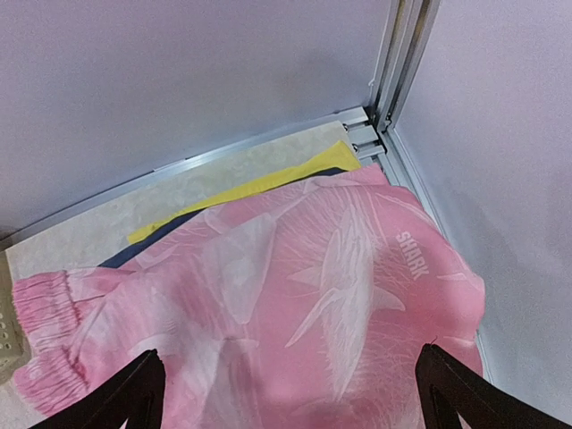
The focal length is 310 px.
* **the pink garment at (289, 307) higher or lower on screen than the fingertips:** Higher.
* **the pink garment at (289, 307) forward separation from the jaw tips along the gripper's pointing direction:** 4.9 centimeters.
